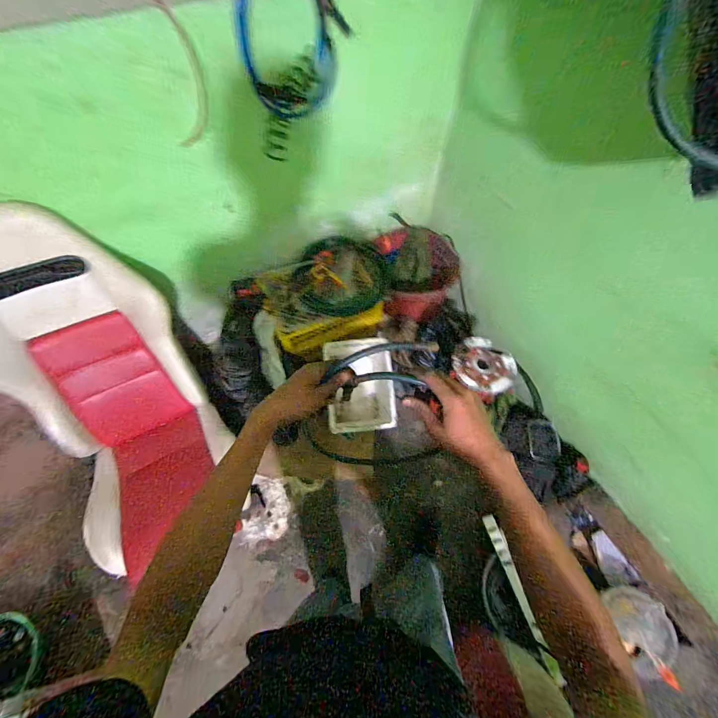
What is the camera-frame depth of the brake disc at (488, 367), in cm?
113.0
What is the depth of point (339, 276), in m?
1.383
